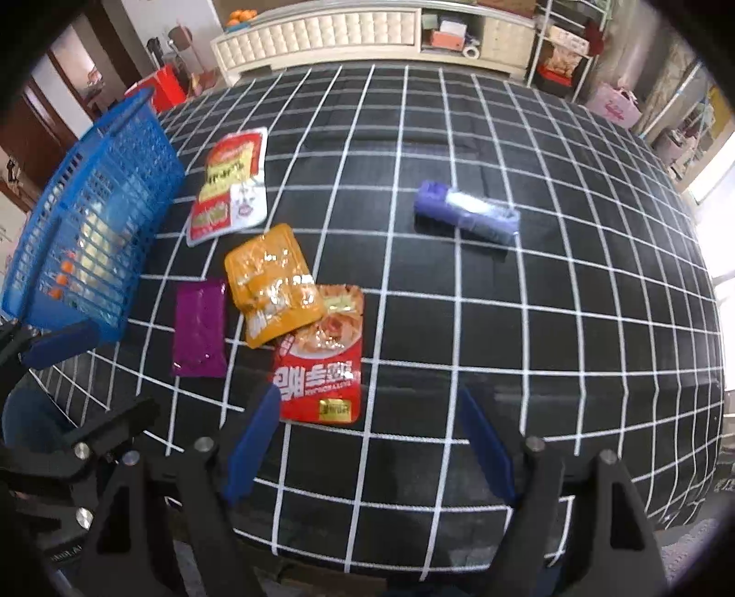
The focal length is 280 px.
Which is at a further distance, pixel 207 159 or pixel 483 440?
pixel 207 159

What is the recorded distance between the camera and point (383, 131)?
0.816 feet

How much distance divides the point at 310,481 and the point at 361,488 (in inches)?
1.31

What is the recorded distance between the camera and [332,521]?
14.4cm

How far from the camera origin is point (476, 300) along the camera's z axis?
185 millimetres

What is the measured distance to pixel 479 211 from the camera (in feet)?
0.606

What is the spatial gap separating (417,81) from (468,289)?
0.314 m

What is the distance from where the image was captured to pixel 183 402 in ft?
0.581

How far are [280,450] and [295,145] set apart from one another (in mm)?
281

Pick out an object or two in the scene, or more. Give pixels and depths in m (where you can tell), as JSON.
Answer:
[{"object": "blue basket", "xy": [27, 294]}, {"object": "red bag", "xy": [161, 90]}, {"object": "purple packet", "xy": [199, 330], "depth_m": 0.187}, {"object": "red noodle packet", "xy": [321, 362], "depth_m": 0.175}, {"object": "white sideboard", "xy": [321, 39]}, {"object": "red-and-yellow bag", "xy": [229, 183], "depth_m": 0.224}]

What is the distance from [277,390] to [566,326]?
7.75 inches

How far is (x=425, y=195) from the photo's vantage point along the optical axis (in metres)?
0.191

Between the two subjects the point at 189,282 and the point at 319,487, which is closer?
the point at 319,487

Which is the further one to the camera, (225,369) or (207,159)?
(207,159)

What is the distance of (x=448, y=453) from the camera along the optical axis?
0.155 m

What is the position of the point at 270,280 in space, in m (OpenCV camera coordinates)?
(-0.071, -0.022, 0.194)

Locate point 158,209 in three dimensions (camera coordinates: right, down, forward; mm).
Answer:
(-229, -112, 229)

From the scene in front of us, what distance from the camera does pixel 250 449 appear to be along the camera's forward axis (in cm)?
7.8
